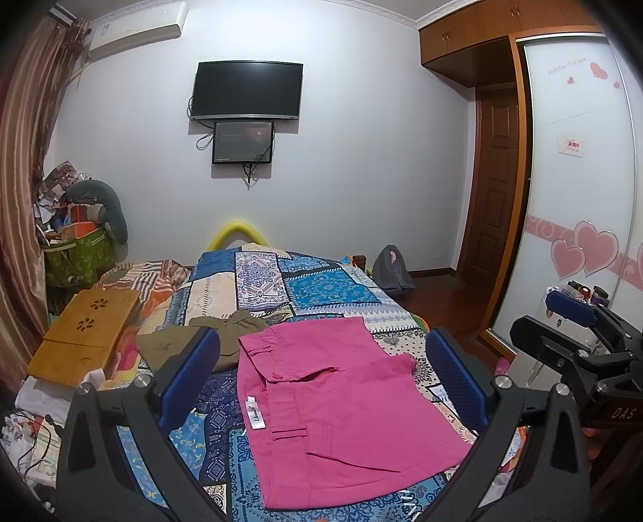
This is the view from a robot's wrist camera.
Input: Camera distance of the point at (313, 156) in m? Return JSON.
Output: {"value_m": 1.66}
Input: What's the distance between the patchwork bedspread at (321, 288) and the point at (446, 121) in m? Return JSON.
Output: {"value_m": 2.09}
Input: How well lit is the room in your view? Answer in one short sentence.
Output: The room is evenly and fairly brightly lit, though the corners of the image are dark.
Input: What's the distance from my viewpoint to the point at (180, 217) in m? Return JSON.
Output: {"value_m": 1.52}
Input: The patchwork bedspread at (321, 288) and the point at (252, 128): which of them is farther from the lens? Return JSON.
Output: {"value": "point at (252, 128)"}
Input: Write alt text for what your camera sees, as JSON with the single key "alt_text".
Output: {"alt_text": "A bedroom seen between two gripper jaws, with pink trousers laid out on a patchwork-covered bed and a wall-mounted screen beyond."}
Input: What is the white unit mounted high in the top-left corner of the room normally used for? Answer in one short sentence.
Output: It is an air conditioner, normally used to cool the air in a room.
